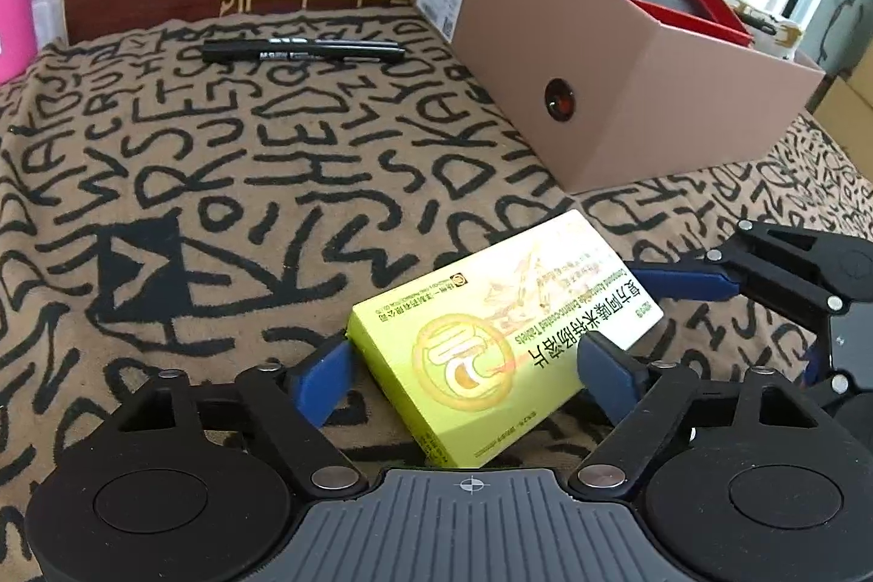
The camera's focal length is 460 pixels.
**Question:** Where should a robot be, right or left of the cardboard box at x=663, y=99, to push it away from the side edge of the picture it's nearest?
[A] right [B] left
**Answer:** A

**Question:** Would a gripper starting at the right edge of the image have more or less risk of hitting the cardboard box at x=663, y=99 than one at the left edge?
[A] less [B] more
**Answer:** B

